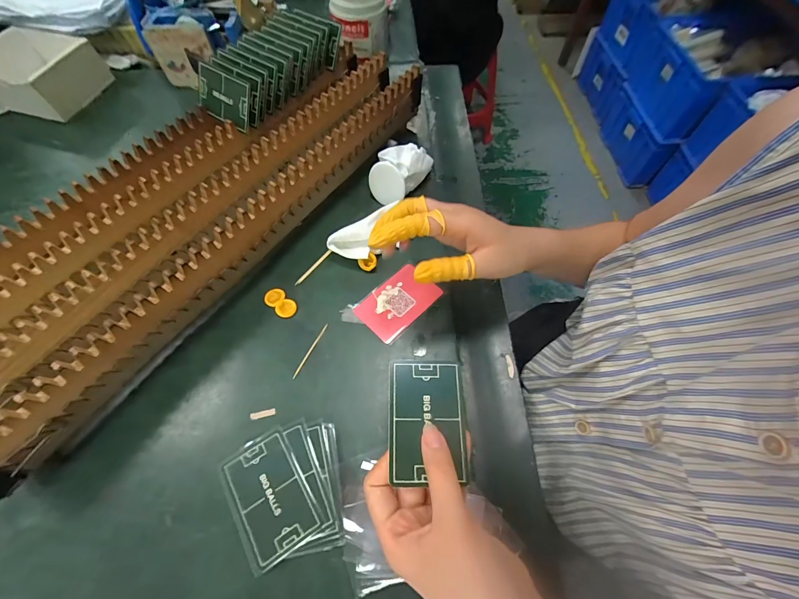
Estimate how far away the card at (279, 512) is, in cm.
27.3
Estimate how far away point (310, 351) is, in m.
0.34
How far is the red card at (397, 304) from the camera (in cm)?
36.3
